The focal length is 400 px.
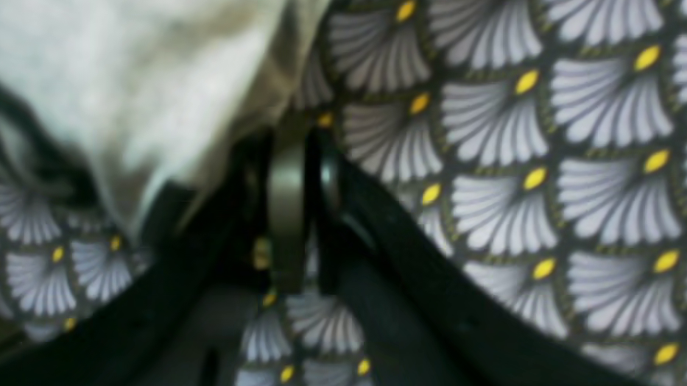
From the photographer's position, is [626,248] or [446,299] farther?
[626,248]

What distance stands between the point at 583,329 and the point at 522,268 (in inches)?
0.96

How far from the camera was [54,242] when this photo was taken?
0.465 ft

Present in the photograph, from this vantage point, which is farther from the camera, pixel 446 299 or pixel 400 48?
pixel 400 48

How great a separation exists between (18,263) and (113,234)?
0.045 m

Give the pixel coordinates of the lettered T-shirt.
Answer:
[90, 29]

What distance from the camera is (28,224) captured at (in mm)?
142

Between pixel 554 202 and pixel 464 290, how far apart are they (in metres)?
0.066

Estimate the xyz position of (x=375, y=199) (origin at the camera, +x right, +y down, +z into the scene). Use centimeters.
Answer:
(0.7, 0.1, 8.9)

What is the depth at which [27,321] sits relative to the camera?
0.484 feet

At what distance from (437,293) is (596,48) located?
8.7 centimetres

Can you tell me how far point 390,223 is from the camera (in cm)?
8.1

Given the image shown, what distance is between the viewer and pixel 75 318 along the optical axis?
0.476 feet

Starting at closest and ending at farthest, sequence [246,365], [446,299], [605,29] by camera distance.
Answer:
[446,299] < [605,29] < [246,365]

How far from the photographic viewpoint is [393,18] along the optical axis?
115mm

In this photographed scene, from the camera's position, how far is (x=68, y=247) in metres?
0.141

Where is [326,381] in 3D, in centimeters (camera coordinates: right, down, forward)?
(-0.6, 6.4, 13.7)

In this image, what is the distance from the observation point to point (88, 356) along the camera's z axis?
4.8 cm
